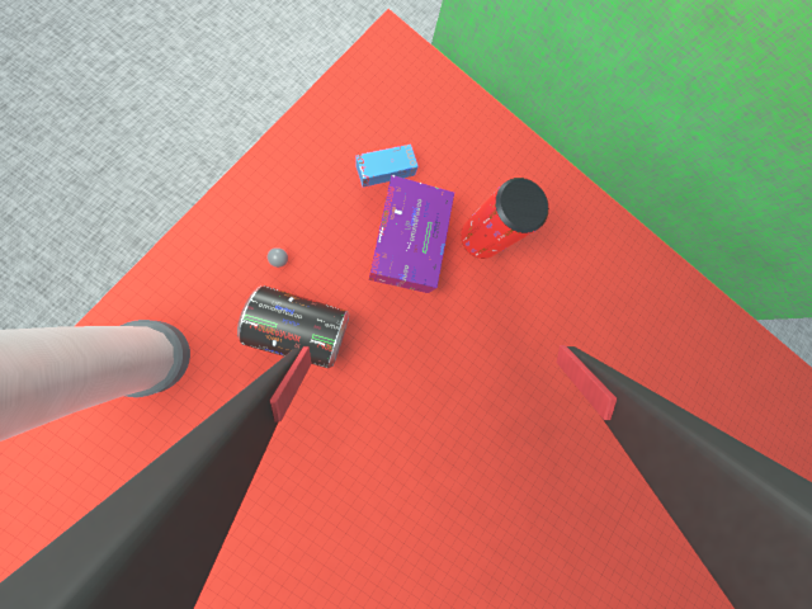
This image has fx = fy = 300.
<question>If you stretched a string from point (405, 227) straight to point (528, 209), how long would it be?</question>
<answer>14.7 centimeters</answer>
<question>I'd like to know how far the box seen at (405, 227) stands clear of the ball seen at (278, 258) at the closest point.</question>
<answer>10.8 centimeters</answer>
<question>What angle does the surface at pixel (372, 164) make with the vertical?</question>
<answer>90°</answer>
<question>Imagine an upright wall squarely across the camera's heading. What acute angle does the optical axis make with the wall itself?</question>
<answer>11°</answer>
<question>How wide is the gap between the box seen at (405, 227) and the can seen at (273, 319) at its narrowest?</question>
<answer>5.4 centimeters</answer>
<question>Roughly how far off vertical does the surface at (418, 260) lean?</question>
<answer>90°</answer>
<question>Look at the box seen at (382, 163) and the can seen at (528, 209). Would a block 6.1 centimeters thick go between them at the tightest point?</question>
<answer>Yes</answer>
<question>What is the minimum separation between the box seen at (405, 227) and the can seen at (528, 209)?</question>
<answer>3.1 centimeters</answer>
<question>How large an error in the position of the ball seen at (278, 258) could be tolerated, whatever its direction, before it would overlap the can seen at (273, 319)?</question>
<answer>3.3 centimeters</answer>
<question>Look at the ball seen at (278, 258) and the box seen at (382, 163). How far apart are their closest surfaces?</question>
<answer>14.3 centimeters</answer>
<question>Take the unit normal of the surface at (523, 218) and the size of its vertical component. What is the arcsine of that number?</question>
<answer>90°</answer>
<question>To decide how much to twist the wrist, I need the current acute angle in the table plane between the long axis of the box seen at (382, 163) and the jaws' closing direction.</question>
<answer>18°</answer>
